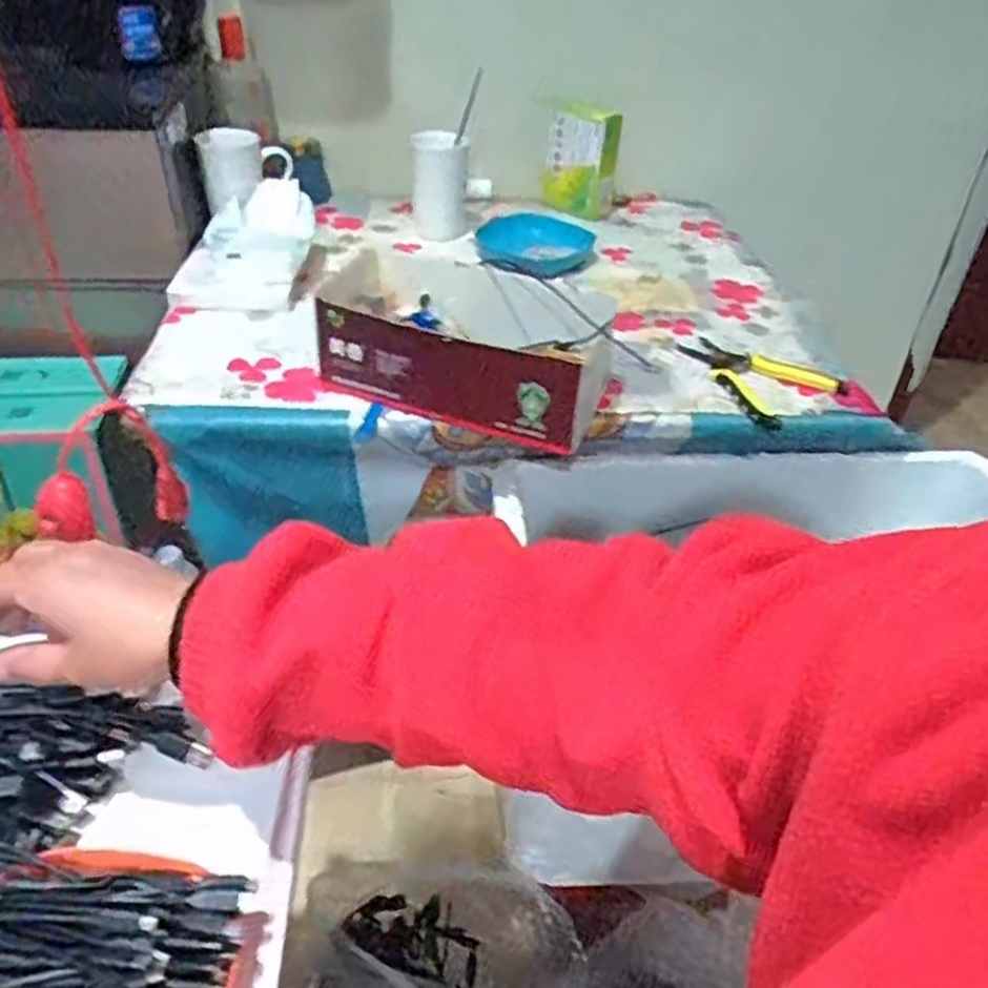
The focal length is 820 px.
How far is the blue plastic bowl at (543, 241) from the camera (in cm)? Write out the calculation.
Opposite edges: (477, 229), (592, 258)
True size ≈ 14.9 cm
Size in the image = √((592 − 477)² + (258 − 229)²) = 119 px
Distance = focal length × true size ÷ size in the image = 820 × 14.9 ÷ 119 = 102.7 cm
